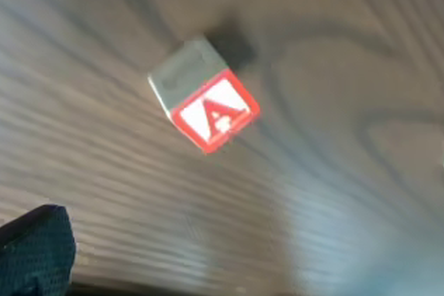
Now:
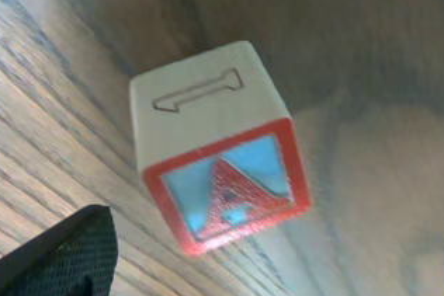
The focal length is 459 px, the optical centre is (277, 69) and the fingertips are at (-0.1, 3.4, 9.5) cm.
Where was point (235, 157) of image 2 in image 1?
[210, 96]
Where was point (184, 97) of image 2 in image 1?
[176, 74]
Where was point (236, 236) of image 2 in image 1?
[228, 137]
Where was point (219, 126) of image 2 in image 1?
[197, 84]
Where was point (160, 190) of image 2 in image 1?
[177, 120]
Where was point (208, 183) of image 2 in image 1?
[203, 112]
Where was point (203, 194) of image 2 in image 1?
[203, 119]
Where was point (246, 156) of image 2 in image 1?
[216, 94]
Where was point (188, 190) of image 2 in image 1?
[195, 119]
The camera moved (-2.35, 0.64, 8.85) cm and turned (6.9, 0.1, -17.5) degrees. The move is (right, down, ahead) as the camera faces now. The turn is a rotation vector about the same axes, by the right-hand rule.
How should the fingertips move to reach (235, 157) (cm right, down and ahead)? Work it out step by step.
Same point in image 1: (210, 96)
Lens distortion: small
Without the rotation = (210, 96) rotated by (-6.9, -0.1, 17.5) degrees = (195, 129)
Parallax in x = 195 - 235 = -40 px
Pixels from centre = 195 - 277 = -82 px
Depth = (focal length · move right - pixels from centre · move ahead) / parallax = (459 · (-2.35) - (-82) · 8.85) / (-40) = (-1078.65 - (-725.7)) / (-40) = -352.95 / (-40) = 8.8 cm
Right of the camera = (x - centre x) · depth / focal length = (235 - 277) · 8.8 / 459 = -0.8 cm
Down from the camera = (y - centre y) · depth / focal length = (157 - 69) · 8.8 / 459 = 1.7 cm
From the fingertips = (right, down, depth) - fingertips = (-0.8, 1.7, 8.8) - (-0.1, 3.4, 9.5) = (-0.7, -1.7, -0.7) cm
If I closed now, would that point be between the fingertips? maybe
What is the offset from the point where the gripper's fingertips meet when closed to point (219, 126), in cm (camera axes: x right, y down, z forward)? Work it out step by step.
Same point in image 1: (197, 84)
Lens distortion: small
Without the rotation = (197, 84) rotated by (-6.9, -0.1, 17.5) degrees = (186, 114)
Parallax in x = 186 - 219 = -33 px
Pixels from centre = 186 - 277 = -91 px
Depth = (focal length · move right - pixels from centre · move ahead) / parallax = (459 · (-2.35) - (-91) · 8.85) / (-33) = (-1078.65 - (-805.35)) / (-33) = -273.3 / (-33) = 8.3 cm
Right of the camera = (x - centre x) · depth / focal length = (219 - 277) · 8.3 / 459 = -1.0 cm
Down from the camera = (y - centre y) · depth / focal length = (126 - 69) · 8.3 / 459 = 1.0 cm
From the fingertips = (right, down, depth) - fingertips = (-1.0, 1.0, 8.3) - (-0.1, 3.4, 9.5) = (-0.9, -2.4, -1.2) cm
If I closed now, would that point be between the fingertips? no
